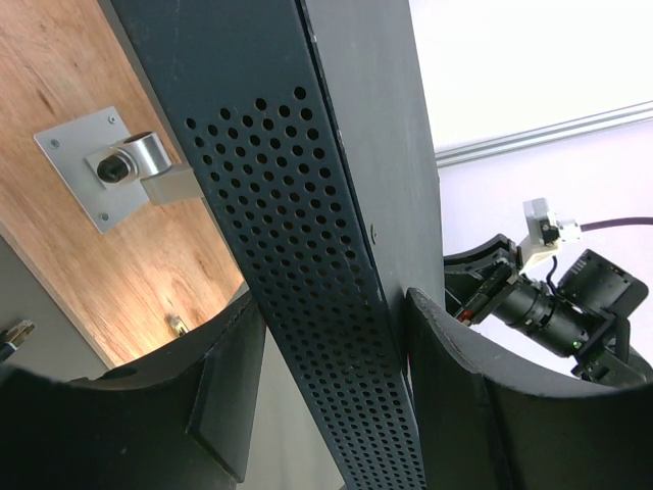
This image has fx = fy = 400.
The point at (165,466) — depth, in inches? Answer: I'd estimate 2.7 in.
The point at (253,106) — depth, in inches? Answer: I'd estimate 3.8 in.
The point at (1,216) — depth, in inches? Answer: I'd estimate 11.9 in.
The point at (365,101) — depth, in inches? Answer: I'd estimate 5.2 in.
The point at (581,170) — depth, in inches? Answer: I'd estimate 34.2 in.
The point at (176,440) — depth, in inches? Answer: I'd estimate 2.7 in.
